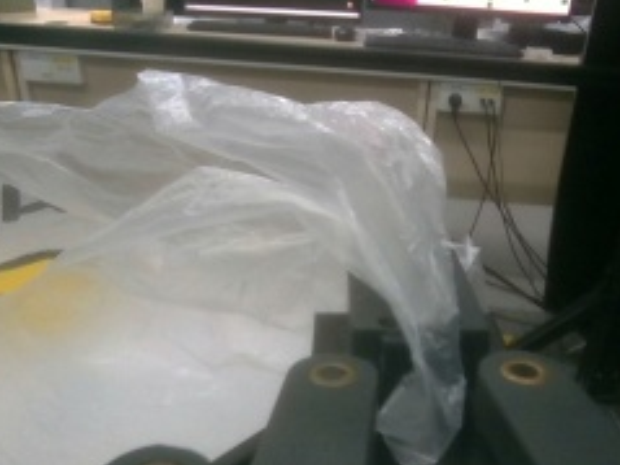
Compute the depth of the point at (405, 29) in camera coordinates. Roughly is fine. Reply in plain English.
Measured from the camera, the point at (405, 29) is 1.87 meters away.
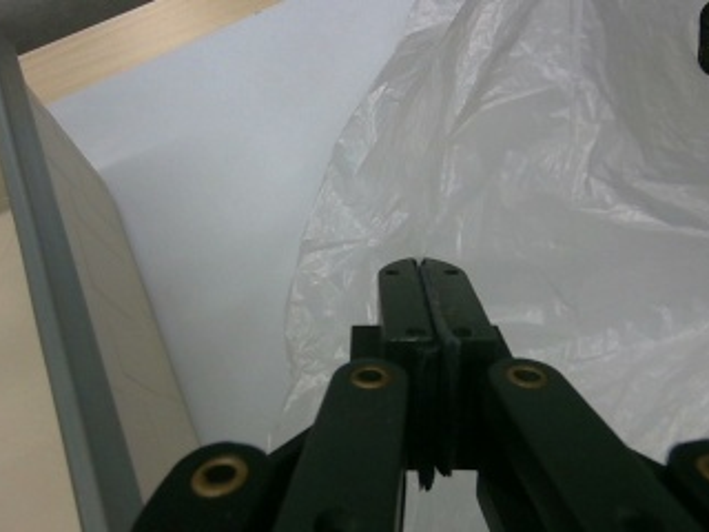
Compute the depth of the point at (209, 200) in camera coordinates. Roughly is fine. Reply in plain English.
Measured from the camera, the point at (209, 200) is 0.23 meters away.
